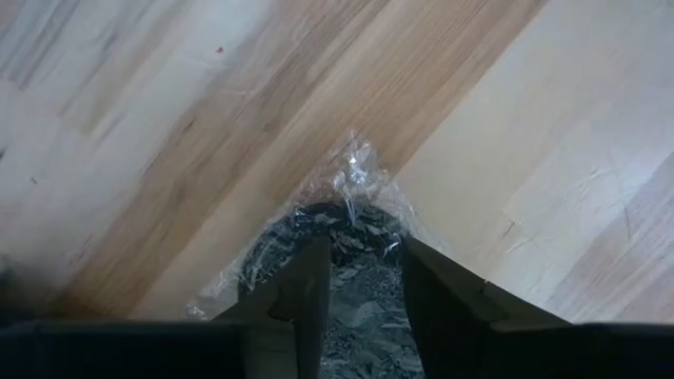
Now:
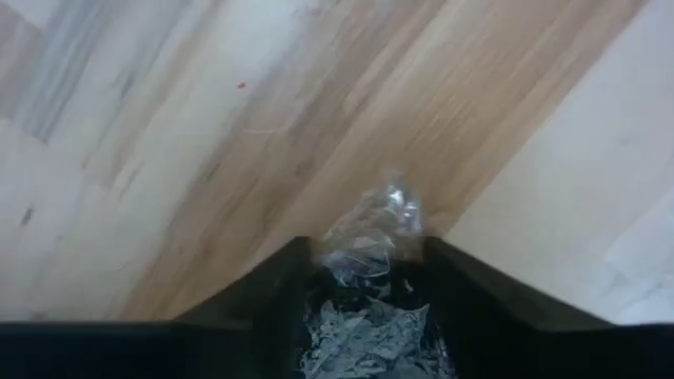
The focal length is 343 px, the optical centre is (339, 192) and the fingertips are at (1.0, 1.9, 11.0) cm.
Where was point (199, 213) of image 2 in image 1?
[175, 160]
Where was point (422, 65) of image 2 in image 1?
[370, 49]
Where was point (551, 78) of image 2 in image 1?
[469, 64]
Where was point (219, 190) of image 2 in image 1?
[195, 141]
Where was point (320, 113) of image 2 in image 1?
[287, 79]
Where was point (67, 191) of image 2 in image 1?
[45, 136]
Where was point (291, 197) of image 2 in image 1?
[259, 148]
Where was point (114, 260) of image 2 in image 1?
[89, 202]
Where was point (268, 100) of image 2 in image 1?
[242, 65]
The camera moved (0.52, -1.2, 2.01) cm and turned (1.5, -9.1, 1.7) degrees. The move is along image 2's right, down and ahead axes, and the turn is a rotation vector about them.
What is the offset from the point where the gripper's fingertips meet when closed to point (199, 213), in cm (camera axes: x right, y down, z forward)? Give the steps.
Same point in image 1: (175, 160)
Lens distortion: small
Corrected for the turn = (175, 160) rotated by (-1.5, 9.1, -1.7) degrees = (237, 174)
Disparity in y = 174 - 213 = -39 px
Pixels from centre = 174 - 192 = -18 px
Depth = (focal length · move down - pixels from centre · move ahead) / disparity = (343 · (-1.2) - (-18) · 2.01) / (-39) = (-411.6 - (-36.18)) / (-39) = -375.42 / (-39) = 9.6 cm
Right of the camera = (x - centre x) · depth / focal length = (199 - 339) · 9.6 / 343 = -3.9 cm
Down from the camera = (y - centre y) · depth / focal length = (213 - 192) · 9.6 / 343 = 0.6 cm
From the fingertips = (right, down, depth) - fingertips = (-3.9, 0.6, 9.6) - (1.0, 1.9, 11.0) = (-4.9, -1.3, -1.4) cm
Would closing now pinch that exact spot? maybe
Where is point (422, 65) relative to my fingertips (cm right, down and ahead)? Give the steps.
Same point in image 1: (370, 49)
Lens distortion: small, but there's too little parallax to triangulate reliably
Estimated depth ≈ 9.0 cm
Right of the camera = (x - centre x) · depth / focal length = (422 - 339) · 9.0 / 343 = 2.2 cm
Down from the camera = (y - centre y) · depth / focal length = (65 - 192) · 9.0 / 343 = -3.3 cm
From the fingertips = (right, down, depth) - fingertips = (2.2, -3.3, 9.0) - (1.0, 1.9, 11.0) = (1.2, -5.2, -2.0) cm
Would closing now pinch that exact spot? no
